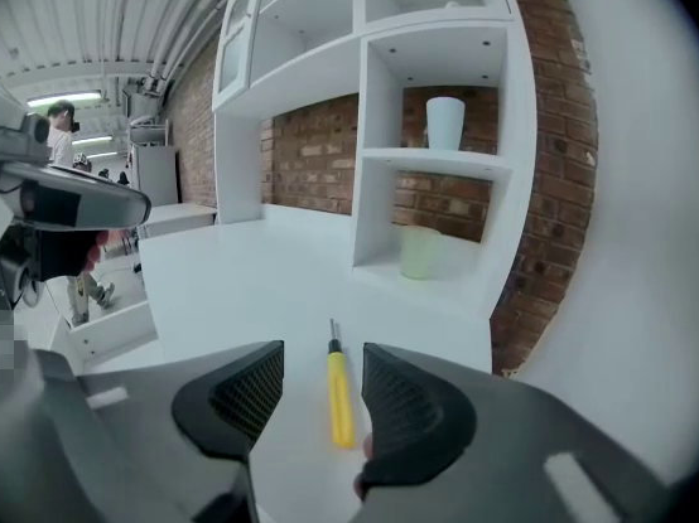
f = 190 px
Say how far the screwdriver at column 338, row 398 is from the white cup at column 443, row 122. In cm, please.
47.8 centimeters
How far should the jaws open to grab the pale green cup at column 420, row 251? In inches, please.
3.0 inches
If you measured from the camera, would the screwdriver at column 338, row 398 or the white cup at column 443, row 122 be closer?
the screwdriver
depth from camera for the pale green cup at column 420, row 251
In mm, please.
358 millimeters
